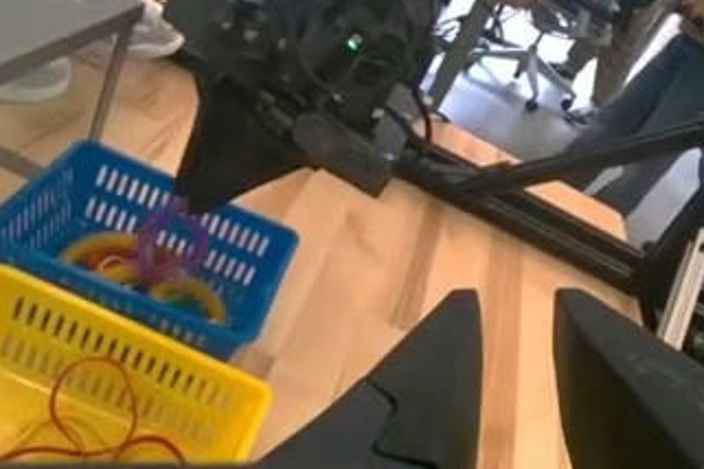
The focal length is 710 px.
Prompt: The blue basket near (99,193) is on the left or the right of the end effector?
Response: left

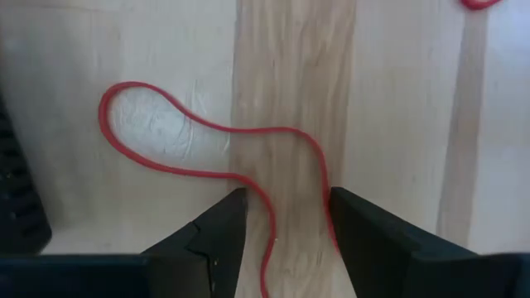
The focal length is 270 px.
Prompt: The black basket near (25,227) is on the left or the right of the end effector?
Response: left

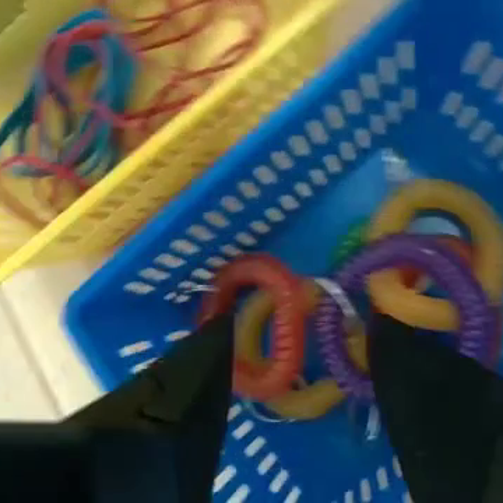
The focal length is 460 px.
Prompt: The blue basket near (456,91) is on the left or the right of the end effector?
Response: right

